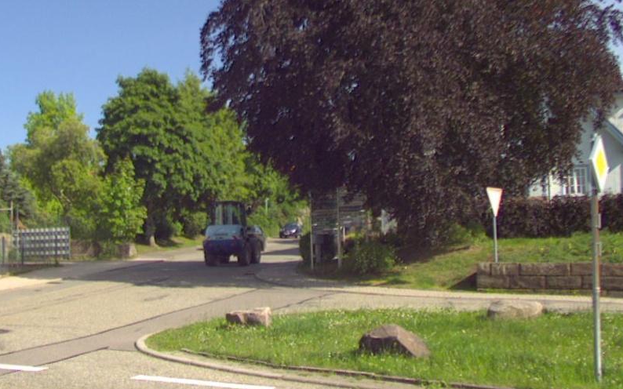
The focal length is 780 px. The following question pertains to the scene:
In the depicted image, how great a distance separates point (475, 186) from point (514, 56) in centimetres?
440

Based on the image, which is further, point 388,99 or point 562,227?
point 562,227

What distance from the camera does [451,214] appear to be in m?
22.3

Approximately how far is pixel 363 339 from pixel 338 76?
35.1 ft

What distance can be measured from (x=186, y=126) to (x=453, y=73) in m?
28.5

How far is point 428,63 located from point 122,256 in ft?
72.9

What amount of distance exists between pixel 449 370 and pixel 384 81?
1241cm

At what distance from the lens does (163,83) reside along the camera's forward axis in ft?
161

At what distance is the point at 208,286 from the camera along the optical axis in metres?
25.2

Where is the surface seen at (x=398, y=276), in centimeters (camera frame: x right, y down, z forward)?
(254, 244, 2471)

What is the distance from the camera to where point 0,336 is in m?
13.3

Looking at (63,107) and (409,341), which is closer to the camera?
(409,341)

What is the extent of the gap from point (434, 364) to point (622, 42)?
59.9 ft

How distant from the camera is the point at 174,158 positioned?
51233 millimetres

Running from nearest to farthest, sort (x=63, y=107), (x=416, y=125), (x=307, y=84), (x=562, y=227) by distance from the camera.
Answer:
(x=416, y=125) < (x=307, y=84) < (x=562, y=227) < (x=63, y=107)

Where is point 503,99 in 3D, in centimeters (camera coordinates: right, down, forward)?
(518, -253, 2333)

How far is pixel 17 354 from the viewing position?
11132 mm

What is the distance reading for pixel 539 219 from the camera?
3498 cm

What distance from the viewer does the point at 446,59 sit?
831 inches

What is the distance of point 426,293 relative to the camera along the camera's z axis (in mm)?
22474

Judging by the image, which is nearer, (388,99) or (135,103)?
(388,99)

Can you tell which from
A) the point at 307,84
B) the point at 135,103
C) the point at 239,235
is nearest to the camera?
the point at 307,84

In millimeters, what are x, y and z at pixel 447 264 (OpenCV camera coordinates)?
(4023, 2105, 25087)
